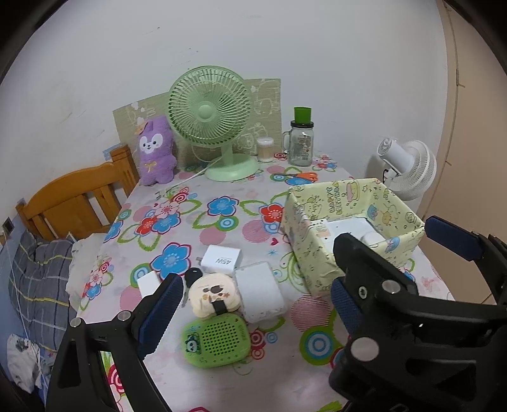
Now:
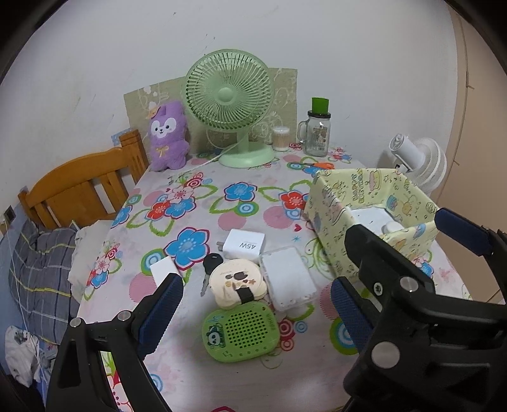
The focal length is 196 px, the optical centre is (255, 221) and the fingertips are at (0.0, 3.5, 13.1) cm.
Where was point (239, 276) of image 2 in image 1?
[215, 289]
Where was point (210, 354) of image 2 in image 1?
[188, 360]
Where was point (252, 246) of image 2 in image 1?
[227, 262]
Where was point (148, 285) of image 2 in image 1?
[136, 297]
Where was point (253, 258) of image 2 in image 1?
[229, 273]
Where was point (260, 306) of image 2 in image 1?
[233, 318]
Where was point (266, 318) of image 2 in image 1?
[238, 329]
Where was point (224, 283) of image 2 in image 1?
[202, 296]
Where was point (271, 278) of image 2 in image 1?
[243, 292]
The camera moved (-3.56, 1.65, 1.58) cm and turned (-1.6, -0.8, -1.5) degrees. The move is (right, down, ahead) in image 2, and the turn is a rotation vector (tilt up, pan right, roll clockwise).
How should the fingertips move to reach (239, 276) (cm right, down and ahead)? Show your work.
Match in image 1: (215, 289)
Lens distortion: too large to triangulate
Estimated depth ≈ 25.8 cm
Right of the camera ≈ -2.2 cm
Down from the camera ≈ 7.4 cm
From the fingertips = (right, down, depth) - fingertips = (-2.2, 7.4, 25.8) - (0.0, 3.5, 13.1) = (-2.2, 3.9, 12.7) cm
Is that point where the fingertips would close? no
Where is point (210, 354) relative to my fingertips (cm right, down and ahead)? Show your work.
Match in image 1: (188, 360)
Lens distortion: too large to triangulate
Estimated depth ≈ 18.1 cm
Right of the camera ≈ -5.1 cm
Down from the camera ≈ 15.2 cm
From the fingertips = (right, down, depth) - fingertips = (-5.1, 15.2, 18.1) - (0.0, 3.5, 13.1) = (-5.1, 11.7, 5.0) cm
Is that point where the fingertips would close? no
